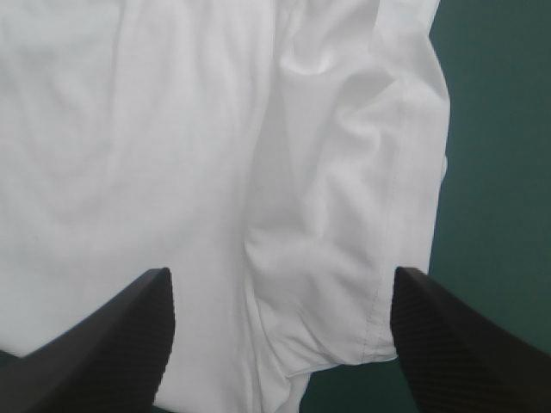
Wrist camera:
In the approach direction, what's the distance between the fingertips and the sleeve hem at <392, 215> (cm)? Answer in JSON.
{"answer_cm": 10.3}
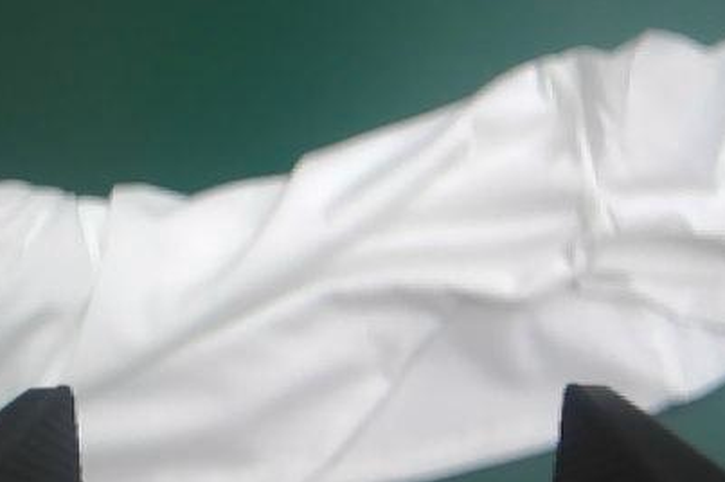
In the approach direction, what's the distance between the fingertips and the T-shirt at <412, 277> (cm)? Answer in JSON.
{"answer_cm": 20.7}
